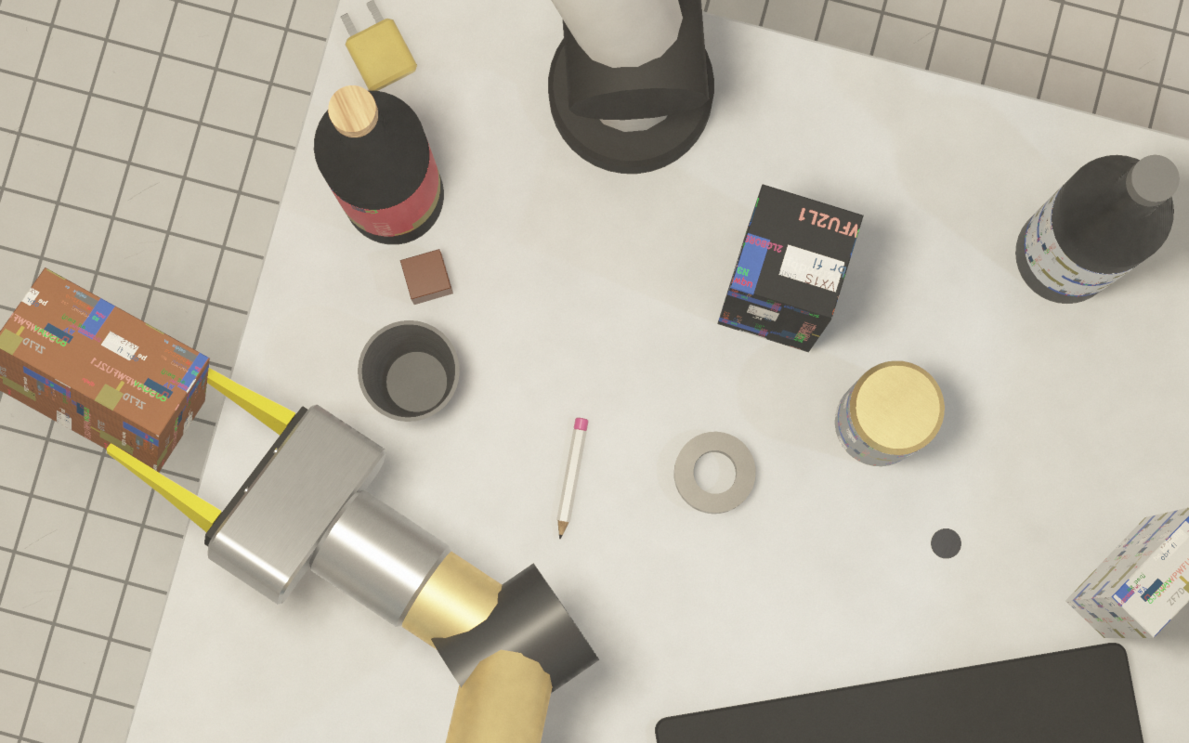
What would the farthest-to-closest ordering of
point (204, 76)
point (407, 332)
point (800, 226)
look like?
point (204, 76)
point (407, 332)
point (800, 226)

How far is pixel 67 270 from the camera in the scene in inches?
99.69

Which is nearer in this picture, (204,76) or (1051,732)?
(1051,732)

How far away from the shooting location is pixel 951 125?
6.044 ft

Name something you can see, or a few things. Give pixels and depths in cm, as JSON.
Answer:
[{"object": "box", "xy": [100, 370], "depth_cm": 159.8}, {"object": "pencil", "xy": [571, 474], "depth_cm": 180.6}]

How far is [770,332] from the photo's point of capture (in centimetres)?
178.0

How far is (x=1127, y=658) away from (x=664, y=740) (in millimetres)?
344

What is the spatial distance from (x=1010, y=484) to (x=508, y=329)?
39.0cm

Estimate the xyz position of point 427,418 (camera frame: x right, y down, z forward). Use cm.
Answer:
(-12.4, 3.5, 182.0)

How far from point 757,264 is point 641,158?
7.97 inches

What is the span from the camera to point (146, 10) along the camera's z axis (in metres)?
2.562

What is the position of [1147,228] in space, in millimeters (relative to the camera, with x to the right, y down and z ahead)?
(364, -94, 1608)

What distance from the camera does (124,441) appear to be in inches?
64.14

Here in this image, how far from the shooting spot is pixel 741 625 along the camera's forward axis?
5.913 ft

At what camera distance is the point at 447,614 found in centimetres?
159.2

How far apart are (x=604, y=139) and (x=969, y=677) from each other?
1.564ft

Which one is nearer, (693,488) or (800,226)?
(800,226)

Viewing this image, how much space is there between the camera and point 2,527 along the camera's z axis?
250.4 cm
